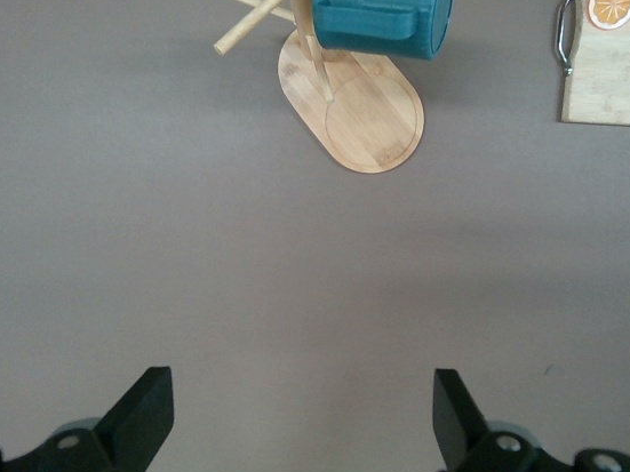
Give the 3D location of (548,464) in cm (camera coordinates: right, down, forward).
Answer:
(5.6, 5.5, 10.5)

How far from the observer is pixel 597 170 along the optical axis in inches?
23.04

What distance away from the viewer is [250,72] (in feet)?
1.906

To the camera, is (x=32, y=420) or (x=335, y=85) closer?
(x=335, y=85)

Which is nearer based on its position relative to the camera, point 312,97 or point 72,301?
point 312,97

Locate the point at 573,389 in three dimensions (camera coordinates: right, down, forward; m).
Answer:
(0.377, 0.224, 0.633)

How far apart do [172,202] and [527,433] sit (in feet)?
2.009

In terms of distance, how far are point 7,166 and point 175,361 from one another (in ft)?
1.157

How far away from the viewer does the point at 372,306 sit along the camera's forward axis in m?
0.624

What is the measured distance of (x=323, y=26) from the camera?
1.093 ft

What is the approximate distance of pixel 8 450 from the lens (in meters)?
0.675

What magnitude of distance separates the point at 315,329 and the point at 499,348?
0.265 metres

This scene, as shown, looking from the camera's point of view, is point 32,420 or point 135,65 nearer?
point 135,65

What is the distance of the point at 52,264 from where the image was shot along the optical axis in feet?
2.064

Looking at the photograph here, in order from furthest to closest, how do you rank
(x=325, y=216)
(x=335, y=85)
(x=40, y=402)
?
1. (x=40, y=402)
2. (x=325, y=216)
3. (x=335, y=85)

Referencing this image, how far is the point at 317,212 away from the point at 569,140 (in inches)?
13.98

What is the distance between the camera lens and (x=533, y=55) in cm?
56.5

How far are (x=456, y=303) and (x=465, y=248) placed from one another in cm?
7.9

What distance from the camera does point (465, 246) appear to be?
23.87 inches

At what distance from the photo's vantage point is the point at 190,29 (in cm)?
57.5

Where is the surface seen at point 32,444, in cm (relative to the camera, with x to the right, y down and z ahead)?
(-41.8, 30.8, 67.3)

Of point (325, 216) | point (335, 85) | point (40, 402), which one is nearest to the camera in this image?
point (335, 85)

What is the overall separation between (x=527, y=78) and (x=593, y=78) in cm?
8.2
